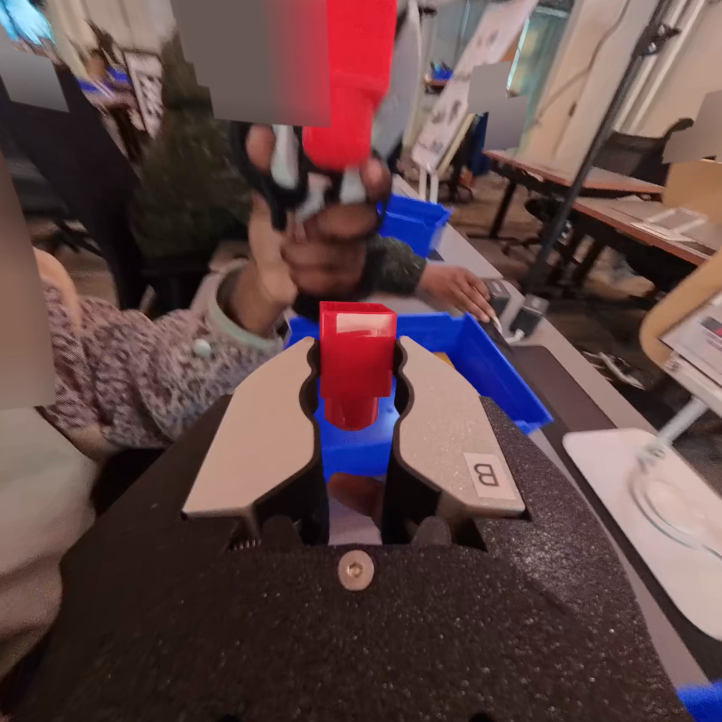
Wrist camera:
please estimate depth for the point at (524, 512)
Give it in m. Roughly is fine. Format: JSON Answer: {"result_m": 0.06}
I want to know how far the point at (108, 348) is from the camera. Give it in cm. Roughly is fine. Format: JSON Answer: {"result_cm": 29}
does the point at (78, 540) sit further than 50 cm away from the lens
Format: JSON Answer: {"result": false}
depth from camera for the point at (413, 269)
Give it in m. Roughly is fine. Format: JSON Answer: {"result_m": 0.63}
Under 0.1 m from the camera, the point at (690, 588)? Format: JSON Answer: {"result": false}
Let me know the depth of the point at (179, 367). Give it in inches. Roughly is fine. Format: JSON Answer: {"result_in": 11}
